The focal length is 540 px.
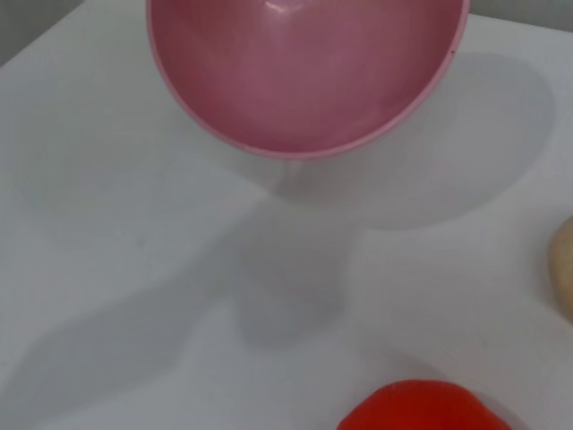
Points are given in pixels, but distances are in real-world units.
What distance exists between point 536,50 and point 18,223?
39.1 cm

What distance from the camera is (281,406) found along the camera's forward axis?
0.869 feet

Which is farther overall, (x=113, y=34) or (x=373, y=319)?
(x=113, y=34)

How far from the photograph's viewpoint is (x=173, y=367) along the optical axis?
0.297 metres

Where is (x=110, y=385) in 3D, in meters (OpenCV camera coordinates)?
(-0.101, 0.094, 0.303)

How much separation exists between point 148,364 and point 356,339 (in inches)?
4.65

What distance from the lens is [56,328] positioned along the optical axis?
34.0 cm

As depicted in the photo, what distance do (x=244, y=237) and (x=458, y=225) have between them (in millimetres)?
128

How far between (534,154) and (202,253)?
0.204m

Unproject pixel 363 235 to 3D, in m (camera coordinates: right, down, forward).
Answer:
(0.040, 0.011, 0.311)

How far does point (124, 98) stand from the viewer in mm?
482

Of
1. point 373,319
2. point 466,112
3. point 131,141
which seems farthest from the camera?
point 131,141

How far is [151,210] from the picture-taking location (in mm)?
381

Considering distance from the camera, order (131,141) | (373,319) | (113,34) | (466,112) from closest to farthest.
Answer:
1. (373,319)
2. (466,112)
3. (131,141)
4. (113,34)

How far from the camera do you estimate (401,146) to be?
34.3 centimetres

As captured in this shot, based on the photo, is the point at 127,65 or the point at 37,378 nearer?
the point at 37,378

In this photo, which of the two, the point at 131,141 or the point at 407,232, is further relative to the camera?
the point at 131,141

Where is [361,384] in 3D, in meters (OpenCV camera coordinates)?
(0.033, 0.080, 0.259)

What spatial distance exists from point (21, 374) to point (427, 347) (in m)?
0.237

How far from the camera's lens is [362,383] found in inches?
10.22

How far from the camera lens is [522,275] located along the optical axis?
10.53 inches

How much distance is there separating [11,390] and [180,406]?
0.115m

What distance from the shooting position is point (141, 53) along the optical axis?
0.521m
